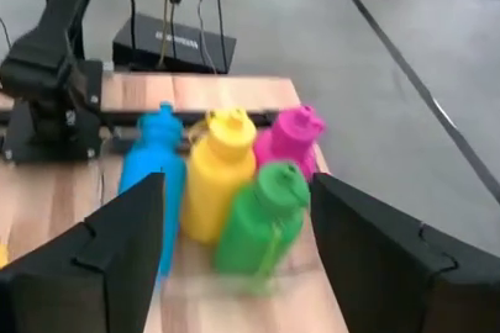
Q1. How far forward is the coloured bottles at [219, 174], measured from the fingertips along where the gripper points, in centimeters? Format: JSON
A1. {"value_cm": 27}

